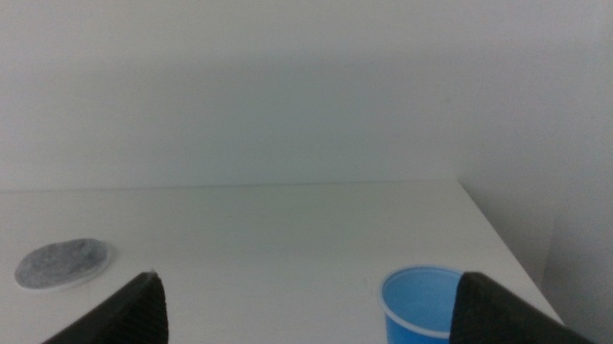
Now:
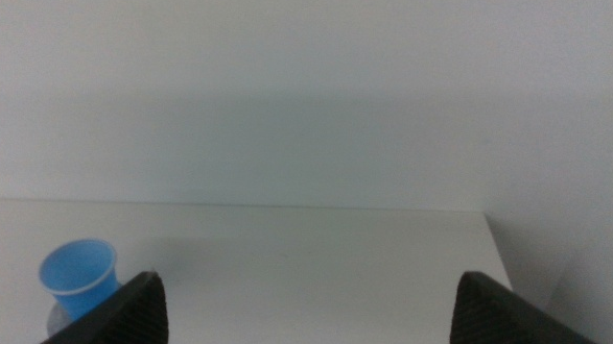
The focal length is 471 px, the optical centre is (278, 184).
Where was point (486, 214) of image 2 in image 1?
[460, 181]
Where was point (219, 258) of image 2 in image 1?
[198, 220]
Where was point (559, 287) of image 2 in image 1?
[546, 260]
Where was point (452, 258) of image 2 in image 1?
[429, 209]
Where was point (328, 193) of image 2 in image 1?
[305, 165]
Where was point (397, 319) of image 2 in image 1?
[376, 251]
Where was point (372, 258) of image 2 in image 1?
[350, 212]
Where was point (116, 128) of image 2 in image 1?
[100, 104]
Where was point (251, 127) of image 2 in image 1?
[227, 96]
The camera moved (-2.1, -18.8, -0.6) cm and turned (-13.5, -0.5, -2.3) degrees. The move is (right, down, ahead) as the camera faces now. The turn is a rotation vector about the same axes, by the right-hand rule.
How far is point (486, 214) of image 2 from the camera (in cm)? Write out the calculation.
In image 1: (460, 181)
Lens distortion: small
Corrected for the turn = (460, 181) rotated by (13.5, 0.5, 2.3) degrees = (472, 75)
Disparity in y = 75 - 214 = -139 px
Pixels from centre = 75 - 184 = -109 px
Depth = (focal length * move down - pixels from centre * move ahead) / disparity = (471 * (-18.8) - (-109) * (-0.6)) / (-139) = (-8854.8 - 65.4) / (-139) = -8920.2 / (-139) = 64.2 cm
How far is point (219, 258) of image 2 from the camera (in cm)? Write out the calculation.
In image 1: (198, 220)
Lens distortion: small
Corrected for the turn = (198, 220) rotated by (13.5, 0.5, 2.3) degrees = (202, 105)
Disparity in y = 105 - 258 = -153 px
Pixels from centre = 105 - 184 = -79 px
Depth = (focal length * move down - pixels from centre * move ahead) / disparity = (471 * (-18.8) - (-79) * (-0.6)) / (-153) = (-8854.8 - 47.4) / (-153) = -8902.2 / (-153) = 58.2 cm
